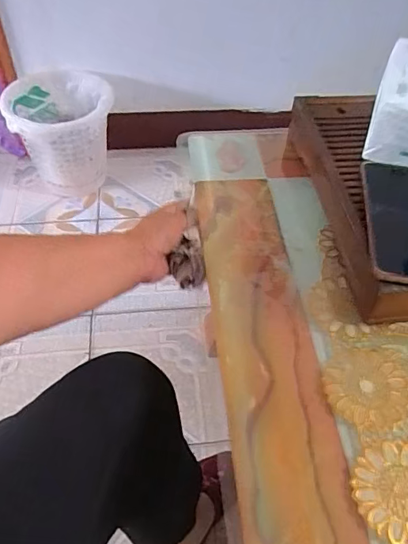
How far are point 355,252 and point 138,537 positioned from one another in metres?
0.46

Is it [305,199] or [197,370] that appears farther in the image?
[197,370]

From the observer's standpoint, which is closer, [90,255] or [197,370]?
[90,255]

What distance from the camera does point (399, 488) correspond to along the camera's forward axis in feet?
1.18

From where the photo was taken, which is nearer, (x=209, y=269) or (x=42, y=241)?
(x=42, y=241)

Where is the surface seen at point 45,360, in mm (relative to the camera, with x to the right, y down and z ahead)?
(-326, 183, 948)

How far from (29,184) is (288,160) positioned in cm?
90.9

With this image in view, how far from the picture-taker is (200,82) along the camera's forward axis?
48.54 inches

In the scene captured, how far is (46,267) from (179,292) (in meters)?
0.67

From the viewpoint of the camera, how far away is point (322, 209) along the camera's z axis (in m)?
0.55

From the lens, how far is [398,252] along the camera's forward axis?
0.59 m

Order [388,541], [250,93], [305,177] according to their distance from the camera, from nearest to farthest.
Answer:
[388,541] → [305,177] → [250,93]

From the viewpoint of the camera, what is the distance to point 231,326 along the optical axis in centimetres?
46.7

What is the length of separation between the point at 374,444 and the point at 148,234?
29.2cm

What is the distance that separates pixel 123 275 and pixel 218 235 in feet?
0.45

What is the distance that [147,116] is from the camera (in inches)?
50.57

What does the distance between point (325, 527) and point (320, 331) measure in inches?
6.84

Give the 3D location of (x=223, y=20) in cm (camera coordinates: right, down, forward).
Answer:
(4.3, -55.0, 100.9)

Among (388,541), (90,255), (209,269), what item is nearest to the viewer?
(388,541)

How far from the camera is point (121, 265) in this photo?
45.3cm

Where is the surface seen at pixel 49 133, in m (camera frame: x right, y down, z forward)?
(-0.354, -0.315, 1.058)

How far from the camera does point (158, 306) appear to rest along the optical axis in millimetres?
1046

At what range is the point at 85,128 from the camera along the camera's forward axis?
108.8cm
